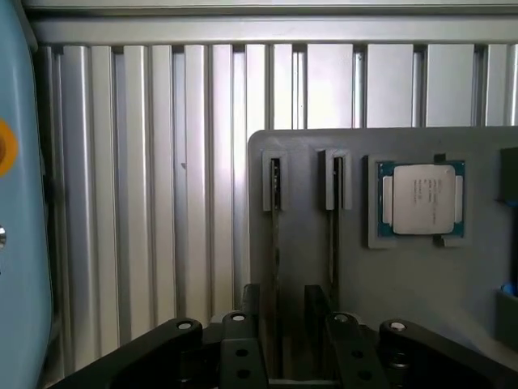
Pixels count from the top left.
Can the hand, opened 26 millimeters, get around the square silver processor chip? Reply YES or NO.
NO
